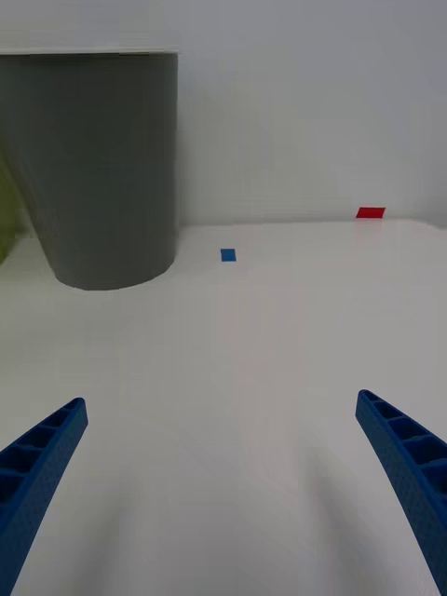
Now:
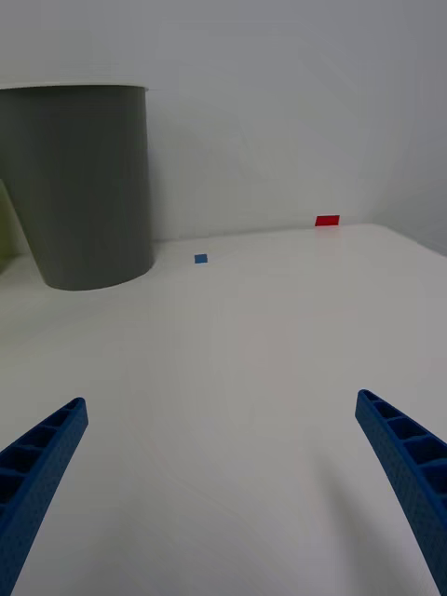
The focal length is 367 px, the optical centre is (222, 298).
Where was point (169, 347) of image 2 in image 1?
[193, 385]
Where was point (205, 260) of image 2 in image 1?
[232, 256]
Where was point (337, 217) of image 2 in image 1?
[382, 209]
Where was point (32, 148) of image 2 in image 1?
[39, 129]
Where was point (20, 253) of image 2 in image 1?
[26, 230]
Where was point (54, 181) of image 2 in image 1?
[65, 169]
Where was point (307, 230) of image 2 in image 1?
[347, 223]
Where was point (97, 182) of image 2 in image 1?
[116, 172]
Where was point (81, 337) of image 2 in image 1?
[93, 360]
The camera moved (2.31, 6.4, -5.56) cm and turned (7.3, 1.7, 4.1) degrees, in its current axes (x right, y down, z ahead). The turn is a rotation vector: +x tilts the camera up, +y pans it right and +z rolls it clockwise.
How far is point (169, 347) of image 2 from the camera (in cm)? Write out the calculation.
In image 1: (193, 385)
Lens distortion: small
Corrected for the turn = (193, 385) rotated by (-7.3, -1.7, -4.1) degrees = (189, 439)
Parallax in y = 439 - 347 = 92 px
Pixels from centre = 439 - 298 = 141 px
Depth = (focal length * move down - pixels from centre * move ahead) / parallax = (367 * 6.4 - 141 * (-5.56)) / 92 = (2348.8 - (-783.96)) / 92 = 3132.76 / 92 = 34.1 cm
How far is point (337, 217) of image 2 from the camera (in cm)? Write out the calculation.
In image 1: (382, 209)
Lens distortion: small
Corrected for the turn = (382, 209) rotated by (-7.3, -1.7, -4.1) degrees = (361, 248)
Parallax in y = 248 - 217 = 31 px
Pixels from centre = 248 - 298 = -50 px
Depth = (focal length * move down - pixels from centre * move ahead) / parallax = (367 * 6.4 - (-50) * (-5.56)) / 31 = (2348.8 - 278) / 31 = 2070.8 / 31 = 66.8 cm
